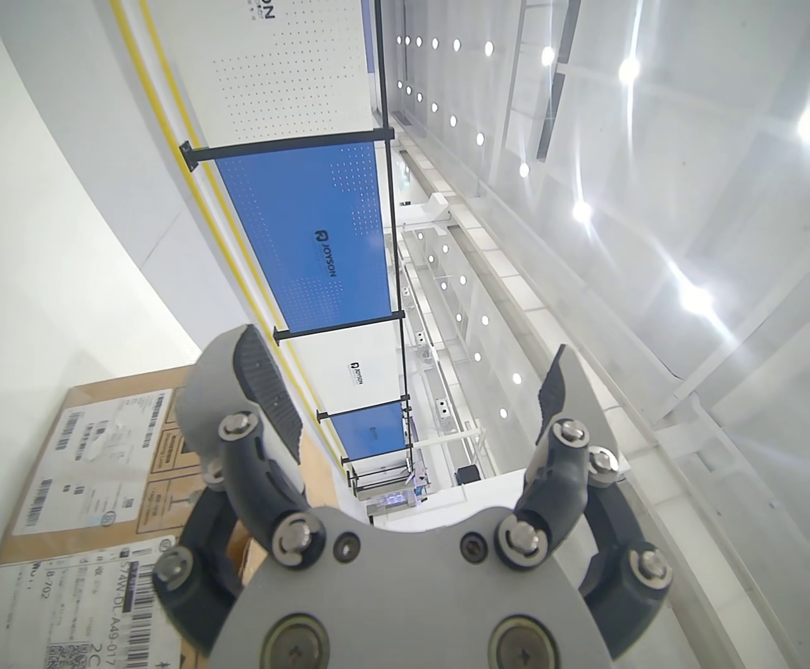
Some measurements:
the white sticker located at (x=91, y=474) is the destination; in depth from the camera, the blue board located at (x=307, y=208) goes closer
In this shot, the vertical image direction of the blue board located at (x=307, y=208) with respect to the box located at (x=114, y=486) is up.
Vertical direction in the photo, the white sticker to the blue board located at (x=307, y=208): up.
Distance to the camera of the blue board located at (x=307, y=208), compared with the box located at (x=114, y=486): farther.
